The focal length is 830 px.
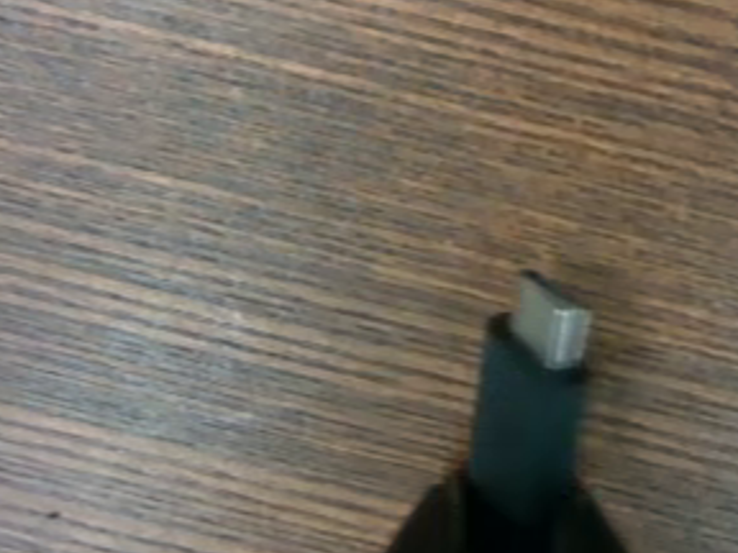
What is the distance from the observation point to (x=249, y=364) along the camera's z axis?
0.097 metres

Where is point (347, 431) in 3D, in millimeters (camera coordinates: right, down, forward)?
(-2, 17, 98)

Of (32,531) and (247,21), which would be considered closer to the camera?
(247,21)

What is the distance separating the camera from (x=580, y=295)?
0.084 metres

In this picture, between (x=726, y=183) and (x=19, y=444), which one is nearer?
(x=726, y=183)

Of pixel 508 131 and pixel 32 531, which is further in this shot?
pixel 32 531

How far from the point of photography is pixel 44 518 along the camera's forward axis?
11.3 centimetres

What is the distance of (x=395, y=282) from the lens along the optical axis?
88mm

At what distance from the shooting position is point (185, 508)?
4.24 inches

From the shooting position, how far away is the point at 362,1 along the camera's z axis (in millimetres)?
77

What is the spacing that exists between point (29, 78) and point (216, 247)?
0.080 ft

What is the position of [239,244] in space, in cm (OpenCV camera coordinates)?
(-1.3, -0.4, 9.1)

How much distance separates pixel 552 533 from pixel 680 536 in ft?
0.058

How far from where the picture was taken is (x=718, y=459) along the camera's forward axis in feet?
0.290

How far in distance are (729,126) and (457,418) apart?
0.043 metres

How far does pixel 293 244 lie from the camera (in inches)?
3.51

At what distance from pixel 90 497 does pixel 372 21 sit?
0.069 m

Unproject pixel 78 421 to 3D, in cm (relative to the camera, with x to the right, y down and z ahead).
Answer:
(-3.3, 1.7, 10.5)

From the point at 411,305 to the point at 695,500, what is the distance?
0.039 metres

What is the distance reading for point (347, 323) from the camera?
92 mm
